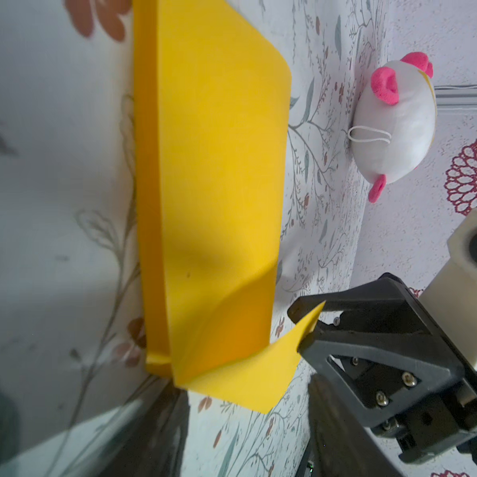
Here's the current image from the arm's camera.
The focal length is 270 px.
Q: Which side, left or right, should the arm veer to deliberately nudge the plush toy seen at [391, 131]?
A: right
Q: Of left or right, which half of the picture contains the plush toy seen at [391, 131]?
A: right
